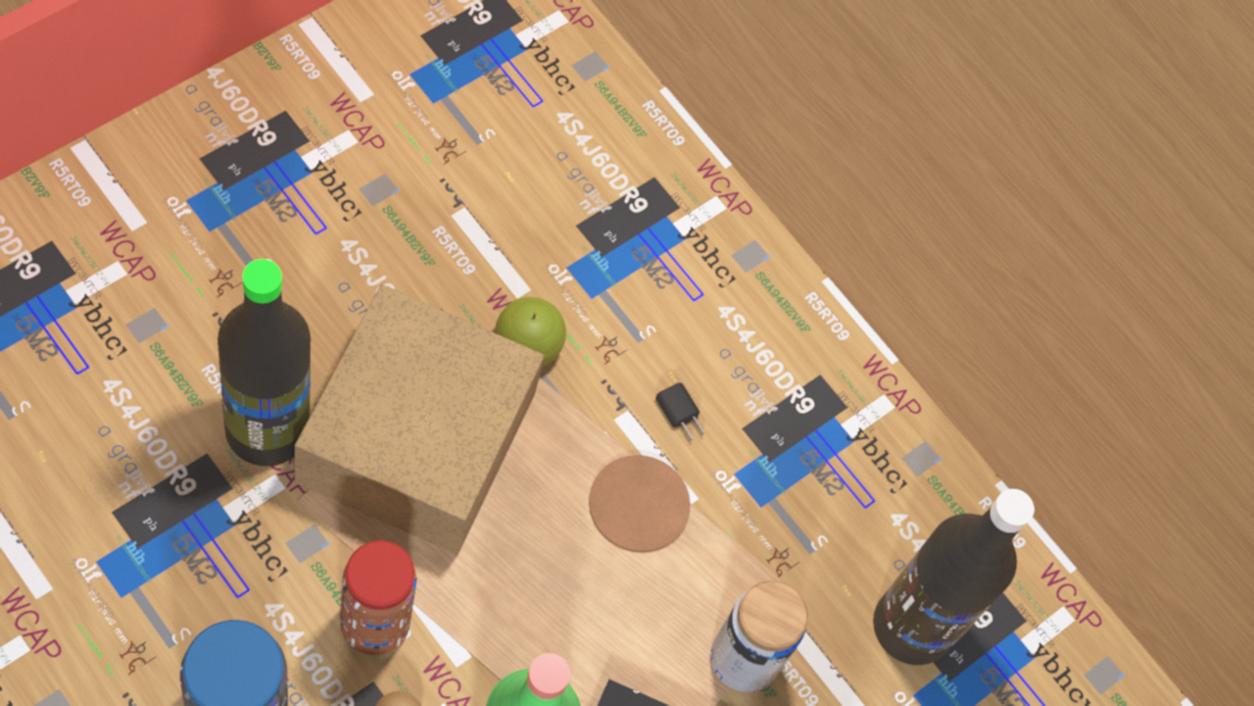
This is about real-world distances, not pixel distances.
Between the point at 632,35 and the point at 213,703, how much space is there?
1759 millimetres

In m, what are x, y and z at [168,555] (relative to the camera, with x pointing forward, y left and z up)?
(1.836, 0.401, -0.177)

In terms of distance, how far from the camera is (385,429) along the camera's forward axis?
1.82 m

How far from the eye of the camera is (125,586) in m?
1.82

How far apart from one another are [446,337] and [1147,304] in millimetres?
1577

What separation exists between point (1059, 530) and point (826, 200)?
59.6cm

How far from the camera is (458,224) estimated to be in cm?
201.5

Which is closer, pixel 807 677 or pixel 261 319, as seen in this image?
pixel 261 319

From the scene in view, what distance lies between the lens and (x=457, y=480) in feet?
5.93

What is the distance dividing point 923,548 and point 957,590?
54 millimetres

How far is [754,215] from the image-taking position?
206.5cm

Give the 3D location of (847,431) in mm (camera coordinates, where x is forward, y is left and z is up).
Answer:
(1980, -208, -74)

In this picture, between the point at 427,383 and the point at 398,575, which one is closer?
the point at 398,575

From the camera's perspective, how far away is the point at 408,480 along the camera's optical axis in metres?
1.80

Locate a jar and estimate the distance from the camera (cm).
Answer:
(759,635), 174.1 cm

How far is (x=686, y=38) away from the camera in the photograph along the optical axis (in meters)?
3.21

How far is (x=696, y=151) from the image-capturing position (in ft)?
6.85
